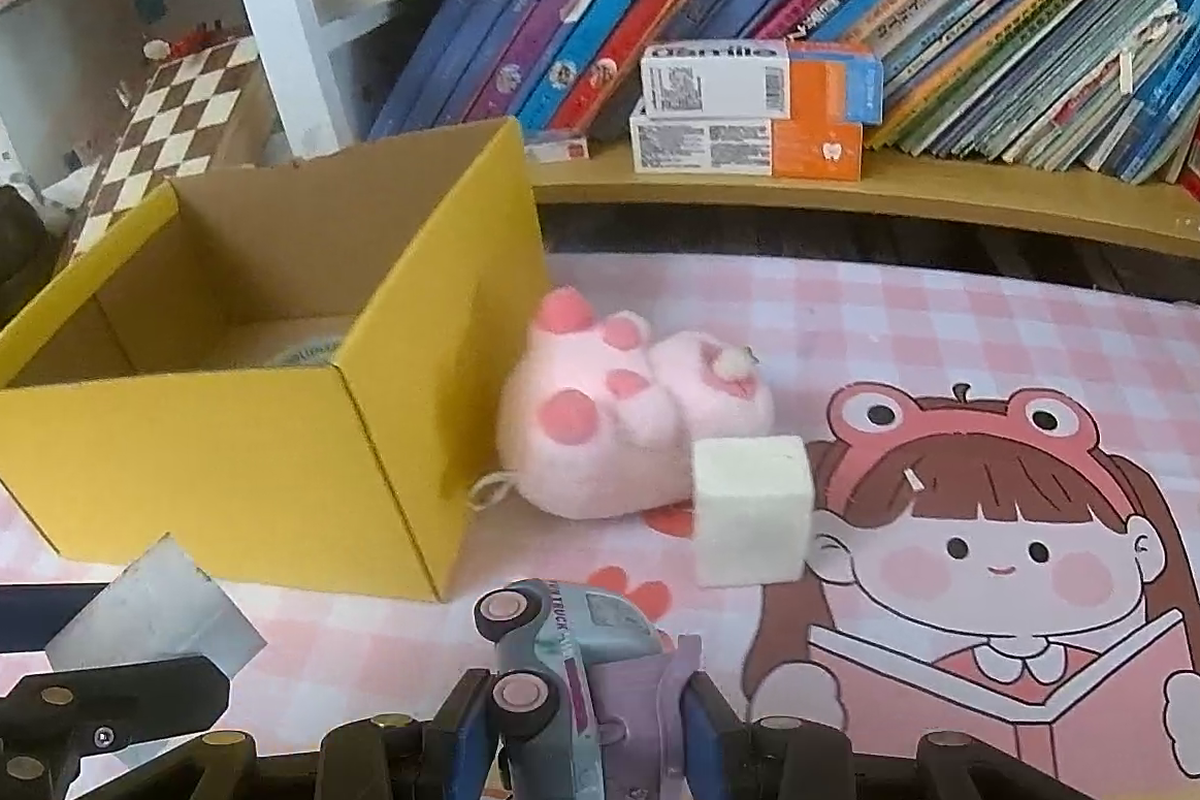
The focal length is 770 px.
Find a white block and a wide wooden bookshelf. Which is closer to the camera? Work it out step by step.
White block: pixel (752, 486), depth ≈ 25.7 cm
Wide wooden bookshelf: pixel (1079, 202), depth ≈ 40.1 cm
Depths: 25.7 < 40.1
Closer to the camera: white block
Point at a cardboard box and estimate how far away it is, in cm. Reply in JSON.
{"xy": [139, 408], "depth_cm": 24.7}
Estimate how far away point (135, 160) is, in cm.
47.3
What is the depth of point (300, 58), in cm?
40.8
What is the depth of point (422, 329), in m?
0.27
